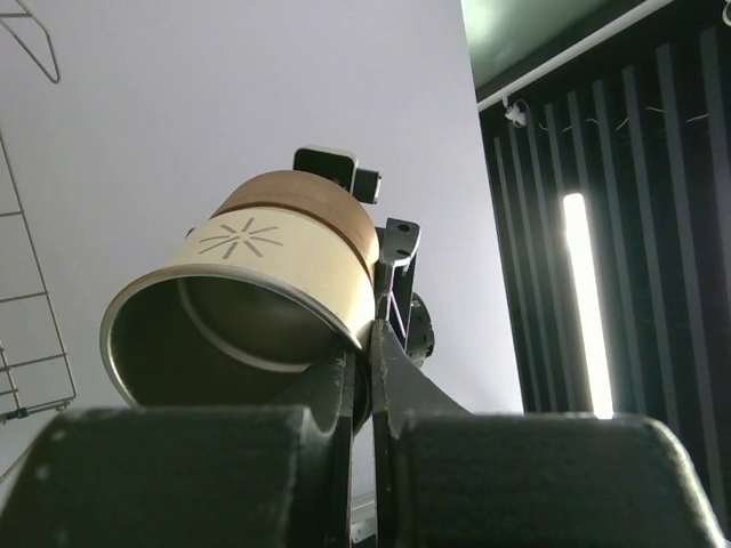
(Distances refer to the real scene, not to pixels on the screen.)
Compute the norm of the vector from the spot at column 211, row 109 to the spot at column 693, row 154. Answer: 250 cm
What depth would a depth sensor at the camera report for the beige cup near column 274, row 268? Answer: 11 cm
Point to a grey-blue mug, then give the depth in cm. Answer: No grey-blue mug in this image
